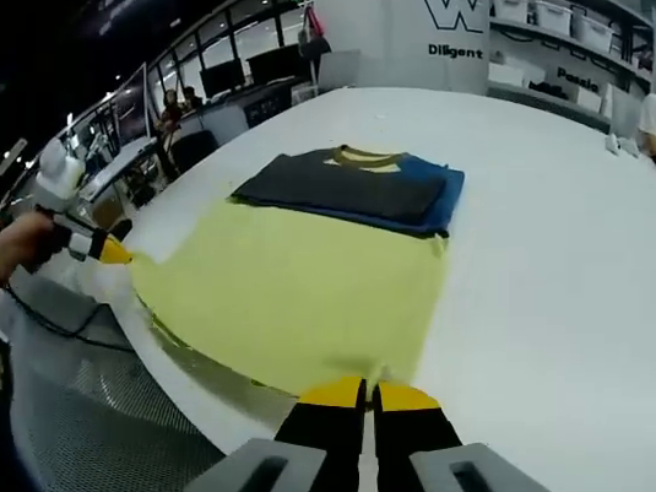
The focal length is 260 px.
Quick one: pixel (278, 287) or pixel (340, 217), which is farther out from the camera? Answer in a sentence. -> The more distant is pixel (340, 217).
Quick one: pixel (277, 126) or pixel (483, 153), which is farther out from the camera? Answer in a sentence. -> The more distant is pixel (277, 126).
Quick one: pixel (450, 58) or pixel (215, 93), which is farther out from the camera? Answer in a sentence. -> The more distant is pixel (215, 93).
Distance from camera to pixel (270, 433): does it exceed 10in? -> no
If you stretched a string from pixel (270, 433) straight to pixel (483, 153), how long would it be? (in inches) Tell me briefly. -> Just about 20.0in.
